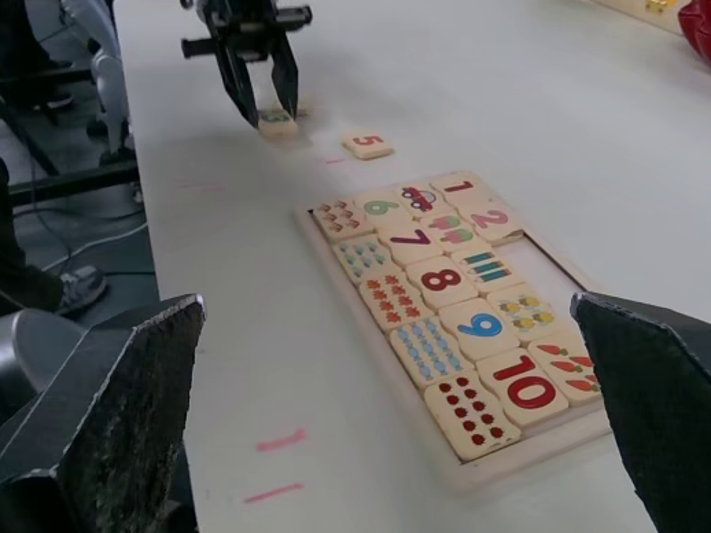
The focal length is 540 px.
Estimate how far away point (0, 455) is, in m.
0.058
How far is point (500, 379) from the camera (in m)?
0.235
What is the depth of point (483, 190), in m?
0.353
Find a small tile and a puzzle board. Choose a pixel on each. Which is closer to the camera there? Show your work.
Small tile: at (476, 427), depth ~ 21.8 cm
Puzzle board: at (457, 297), depth ~ 27.4 cm
Depths: 21.8 < 27.4
Closer: small tile
